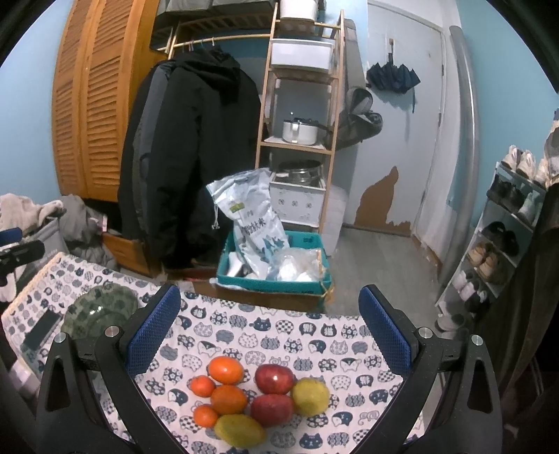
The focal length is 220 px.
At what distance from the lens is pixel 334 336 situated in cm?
43.9

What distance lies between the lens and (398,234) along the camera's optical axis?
67.30 inches

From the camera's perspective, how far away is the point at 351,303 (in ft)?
3.425

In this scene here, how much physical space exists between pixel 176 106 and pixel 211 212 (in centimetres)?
38.9

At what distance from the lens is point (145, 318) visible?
0.244 feet

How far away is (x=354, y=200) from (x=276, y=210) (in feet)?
3.383

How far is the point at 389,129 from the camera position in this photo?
1329 millimetres

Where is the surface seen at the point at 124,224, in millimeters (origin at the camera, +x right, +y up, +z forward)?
(-605, 5, 749)

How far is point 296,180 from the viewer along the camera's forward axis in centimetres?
92.4

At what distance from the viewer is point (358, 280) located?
120.0 cm

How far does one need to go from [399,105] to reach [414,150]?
0.375 meters

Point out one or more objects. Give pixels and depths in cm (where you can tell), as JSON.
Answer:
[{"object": "shoe rack", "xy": [503, 238]}, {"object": "wooden shelf", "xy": [298, 148], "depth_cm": 79.2}, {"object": "bowl", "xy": [101, 309], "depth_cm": 42.2}, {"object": "dark phone-like slab", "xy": [42, 330]}]

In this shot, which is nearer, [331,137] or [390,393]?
[390,393]

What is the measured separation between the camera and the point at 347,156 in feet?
3.454

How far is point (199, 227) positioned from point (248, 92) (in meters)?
0.637

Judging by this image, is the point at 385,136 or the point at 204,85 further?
the point at 385,136

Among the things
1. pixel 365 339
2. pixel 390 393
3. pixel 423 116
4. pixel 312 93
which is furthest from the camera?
pixel 423 116

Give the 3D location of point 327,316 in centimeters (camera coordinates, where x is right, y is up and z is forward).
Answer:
(13.8, -21.9, 47.8)
